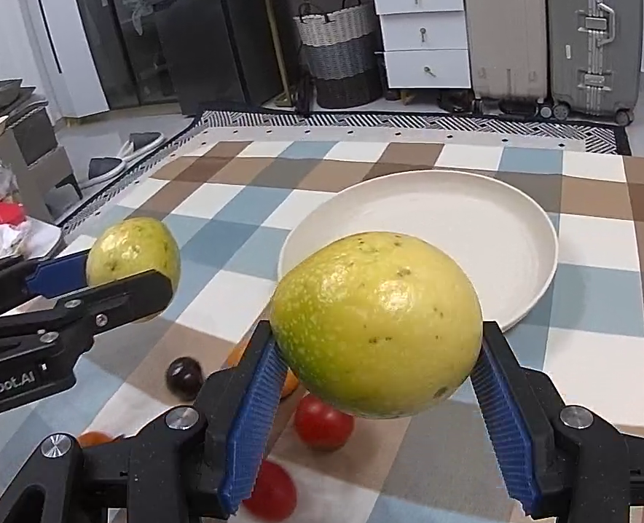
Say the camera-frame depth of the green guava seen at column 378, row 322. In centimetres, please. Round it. Approx. 9 centimetres.
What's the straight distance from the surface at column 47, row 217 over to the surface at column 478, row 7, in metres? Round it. Approx. 1.63 metres.
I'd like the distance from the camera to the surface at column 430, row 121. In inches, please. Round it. Approx. 63 inches.
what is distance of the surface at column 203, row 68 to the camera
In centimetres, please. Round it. Approx. 205 centimetres.
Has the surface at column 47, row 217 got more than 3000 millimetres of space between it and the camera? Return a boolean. False
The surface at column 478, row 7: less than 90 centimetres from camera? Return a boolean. False
